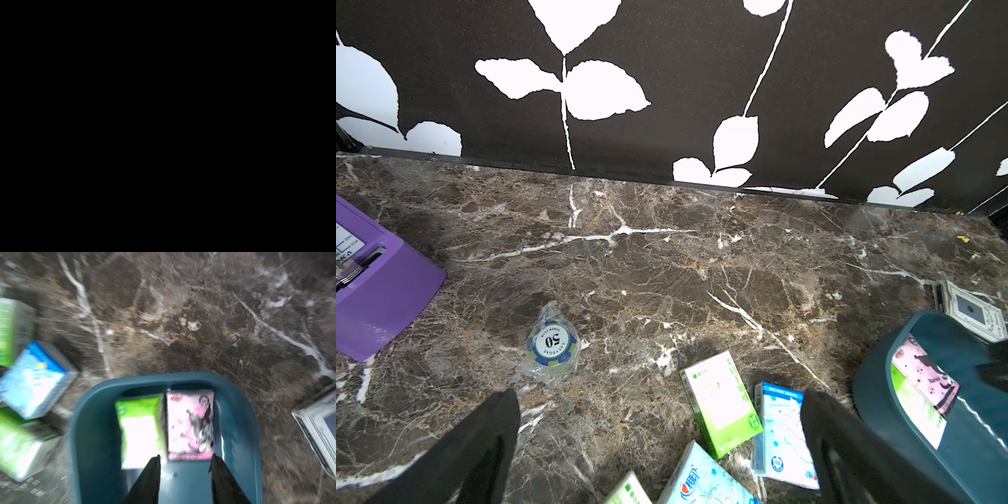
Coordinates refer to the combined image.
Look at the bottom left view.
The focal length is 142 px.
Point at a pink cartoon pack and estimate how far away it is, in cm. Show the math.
Position in the image: (190, 424)
Opposite edges: (190, 390), (190, 460)
Size in the image = 460 - 390 = 70 px
Real size ≈ 7.2 cm
Depth = focal length × real size / size in the image = 142 × 7.2 / 70 = 14.6 cm
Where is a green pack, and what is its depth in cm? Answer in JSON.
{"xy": [140, 429], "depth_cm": 15.1}
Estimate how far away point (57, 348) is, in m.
0.189
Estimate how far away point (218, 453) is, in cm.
18.4
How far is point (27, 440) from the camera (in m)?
0.168
